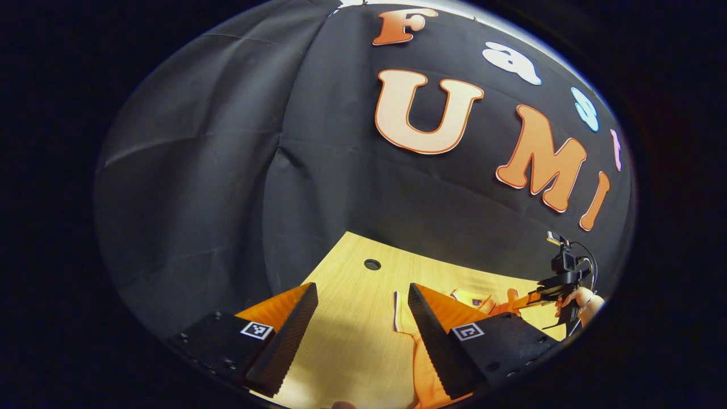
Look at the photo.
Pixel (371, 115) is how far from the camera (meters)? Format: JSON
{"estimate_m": 0.506}
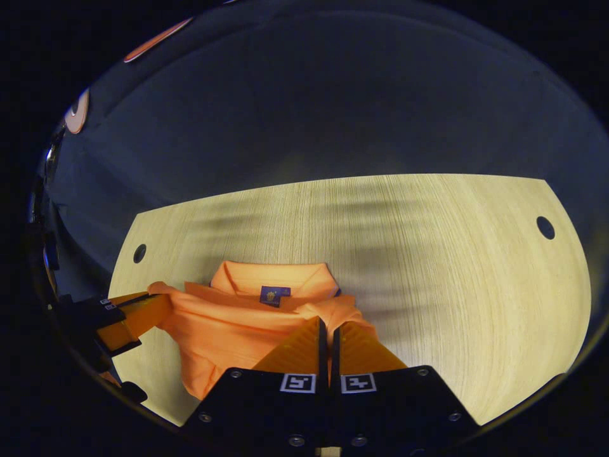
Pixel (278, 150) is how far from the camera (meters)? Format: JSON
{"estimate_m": 0.278}
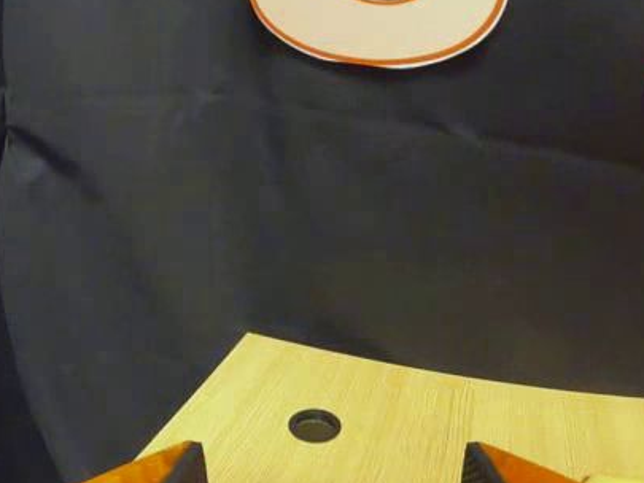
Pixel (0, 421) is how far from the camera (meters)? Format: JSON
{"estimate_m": 0.573}
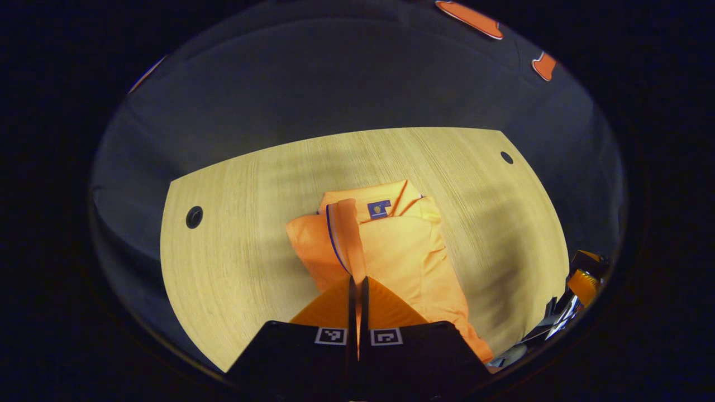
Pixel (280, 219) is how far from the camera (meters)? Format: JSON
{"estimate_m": 0.285}
